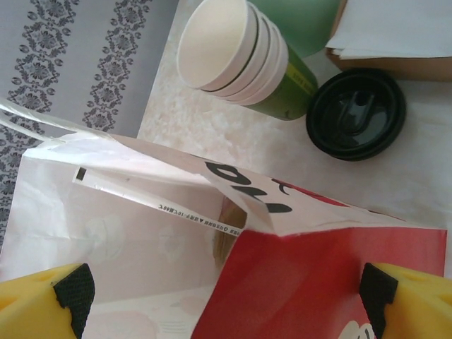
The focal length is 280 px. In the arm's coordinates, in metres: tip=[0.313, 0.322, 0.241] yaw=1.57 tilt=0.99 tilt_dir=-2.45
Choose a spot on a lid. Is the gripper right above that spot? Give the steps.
Lid: at (355, 116)
Spot straight below the gripper: (400, 254)
Error right in the image ≈ -0.014 m
Error up in the image ≈ 0.133 m
Image right, in the arm's axes = (cos(yaw), sin(yaw)) = (cos(1.57), sin(1.57)) = (0.001, 1.000)
Image up, in the arm's axes = (-sin(yaw), cos(yaw)) = (-1.000, 0.001)
Move = error right · image right + error up · image up = -0.014 · (0.001, 1.000) + 0.133 · (-1.000, 0.001) = (-0.133, -0.014) m
Goal = tip + move = (0.313, 0.322) + (-0.133, -0.014) = (0.180, 0.308) m
Distance to move = √((-0.133)² + (-0.014)²) = 0.134 m
Lined up (within 0.02 m)? 0.134 ≥ 0.02, so no
